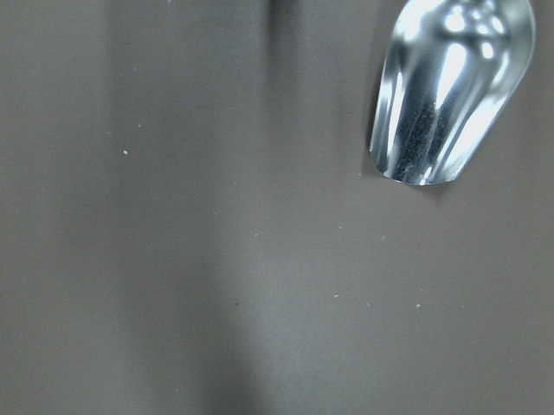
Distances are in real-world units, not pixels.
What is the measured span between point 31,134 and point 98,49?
83 mm

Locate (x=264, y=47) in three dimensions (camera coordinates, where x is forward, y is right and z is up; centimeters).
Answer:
(30.9, -1.1, 12.3)

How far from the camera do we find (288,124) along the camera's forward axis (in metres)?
0.314

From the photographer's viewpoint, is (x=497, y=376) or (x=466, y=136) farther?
(x=497, y=376)

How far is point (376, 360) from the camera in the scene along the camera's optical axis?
1.088ft

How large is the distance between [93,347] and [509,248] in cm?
34.7

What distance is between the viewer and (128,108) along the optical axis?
1.014 feet

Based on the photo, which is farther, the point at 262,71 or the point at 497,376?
the point at 497,376

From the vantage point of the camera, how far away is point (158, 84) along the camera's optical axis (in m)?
0.309

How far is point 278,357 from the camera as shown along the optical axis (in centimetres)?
32.8

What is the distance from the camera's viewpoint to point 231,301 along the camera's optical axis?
32.4 centimetres

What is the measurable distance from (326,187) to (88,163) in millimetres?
187

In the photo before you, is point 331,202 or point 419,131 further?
point 331,202

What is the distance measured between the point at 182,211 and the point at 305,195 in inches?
3.89

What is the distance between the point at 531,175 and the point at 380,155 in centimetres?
12.9

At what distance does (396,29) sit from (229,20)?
0.125 m

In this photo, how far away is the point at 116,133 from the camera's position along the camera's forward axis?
1.017ft

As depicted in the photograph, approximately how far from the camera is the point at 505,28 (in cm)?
28.8

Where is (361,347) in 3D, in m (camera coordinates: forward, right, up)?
(0.330, 0.069, -0.116)

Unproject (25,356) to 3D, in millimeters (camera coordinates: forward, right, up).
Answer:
(320, -203, -121)

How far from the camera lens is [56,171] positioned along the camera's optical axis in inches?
12.22
